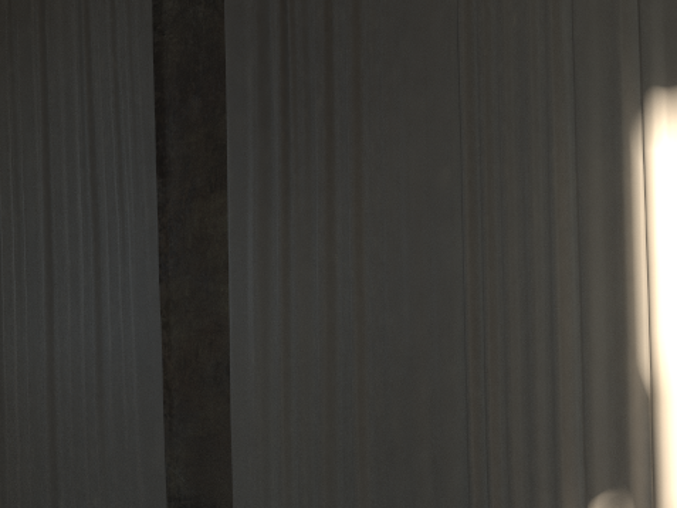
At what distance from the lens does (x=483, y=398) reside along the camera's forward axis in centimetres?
973

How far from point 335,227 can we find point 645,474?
3.59m

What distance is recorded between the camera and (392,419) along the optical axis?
1020cm

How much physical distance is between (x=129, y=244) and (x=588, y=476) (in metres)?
5.49

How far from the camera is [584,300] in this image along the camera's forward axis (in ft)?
30.3

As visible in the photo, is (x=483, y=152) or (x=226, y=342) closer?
(x=483, y=152)

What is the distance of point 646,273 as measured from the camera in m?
9.06

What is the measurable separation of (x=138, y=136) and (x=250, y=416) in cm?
313

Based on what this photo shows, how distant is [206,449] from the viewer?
11732mm

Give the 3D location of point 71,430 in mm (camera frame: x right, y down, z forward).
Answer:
(-2691, 1775, 12666)

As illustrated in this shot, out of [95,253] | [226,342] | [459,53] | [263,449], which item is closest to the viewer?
[459,53]

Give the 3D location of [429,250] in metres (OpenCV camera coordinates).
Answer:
(0.73, -0.02, 10.25)

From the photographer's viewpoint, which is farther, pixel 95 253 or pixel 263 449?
pixel 95 253

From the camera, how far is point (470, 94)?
33.5ft

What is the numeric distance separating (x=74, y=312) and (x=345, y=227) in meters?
3.50

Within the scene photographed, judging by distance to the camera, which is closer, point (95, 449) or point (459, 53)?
point (459, 53)

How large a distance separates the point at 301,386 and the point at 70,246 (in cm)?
347

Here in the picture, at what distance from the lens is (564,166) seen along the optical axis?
9595mm

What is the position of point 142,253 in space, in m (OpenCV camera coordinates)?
(-1.88, 0.02, 12.41)

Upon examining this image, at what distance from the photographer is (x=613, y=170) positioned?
929 cm

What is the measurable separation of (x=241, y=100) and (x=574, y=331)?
13.4ft

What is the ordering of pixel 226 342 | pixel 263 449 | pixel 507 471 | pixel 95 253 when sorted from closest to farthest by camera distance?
pixel 507 471, pixel 263 449, pixel 226 342, pixel 95 253

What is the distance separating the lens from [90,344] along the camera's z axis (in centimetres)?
1268
